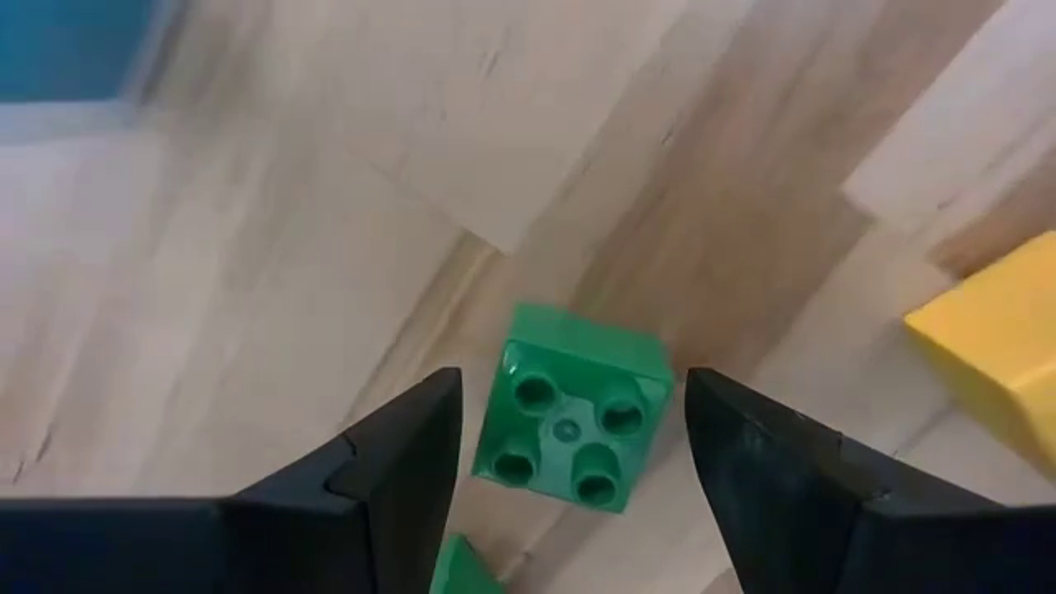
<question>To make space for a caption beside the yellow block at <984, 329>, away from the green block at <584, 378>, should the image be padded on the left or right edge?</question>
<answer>Right.</answer>
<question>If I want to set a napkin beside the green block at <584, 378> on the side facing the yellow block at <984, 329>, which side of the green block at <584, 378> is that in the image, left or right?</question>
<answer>Right.</answer>
